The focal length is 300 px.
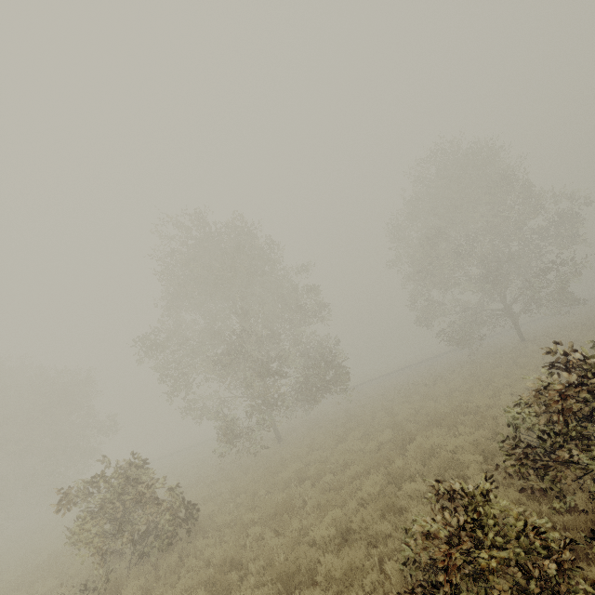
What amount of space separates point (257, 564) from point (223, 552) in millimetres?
1269

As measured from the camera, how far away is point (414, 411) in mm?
15539

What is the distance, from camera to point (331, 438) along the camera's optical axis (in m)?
15.8

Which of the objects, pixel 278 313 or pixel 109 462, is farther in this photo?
pixel 278 313

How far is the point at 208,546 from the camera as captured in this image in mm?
8773

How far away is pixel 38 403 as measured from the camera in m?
26.3

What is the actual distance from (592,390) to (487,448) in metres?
5.04

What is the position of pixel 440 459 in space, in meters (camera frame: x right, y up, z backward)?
(4.03, -4.58, -8.40)

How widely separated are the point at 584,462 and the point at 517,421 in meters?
1.35

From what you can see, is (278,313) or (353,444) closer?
(353,444)

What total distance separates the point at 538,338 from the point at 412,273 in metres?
11.3

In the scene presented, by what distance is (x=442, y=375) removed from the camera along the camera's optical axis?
23.8 m

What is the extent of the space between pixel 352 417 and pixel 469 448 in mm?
12030

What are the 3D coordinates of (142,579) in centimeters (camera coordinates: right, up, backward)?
(-407, -742, -782)

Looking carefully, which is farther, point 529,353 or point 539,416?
point 529,353

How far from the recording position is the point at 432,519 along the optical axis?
3457 mm

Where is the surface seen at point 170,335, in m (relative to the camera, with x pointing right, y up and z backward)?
(-9.22, -2.74, -21.62)

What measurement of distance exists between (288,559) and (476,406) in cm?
1099

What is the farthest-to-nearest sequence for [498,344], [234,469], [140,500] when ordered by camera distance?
[498,344] > [234,469] > [140,500]

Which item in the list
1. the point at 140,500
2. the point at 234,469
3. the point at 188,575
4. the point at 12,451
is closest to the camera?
the point at 188,575

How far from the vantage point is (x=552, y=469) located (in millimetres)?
4691

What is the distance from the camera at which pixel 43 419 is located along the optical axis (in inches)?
976
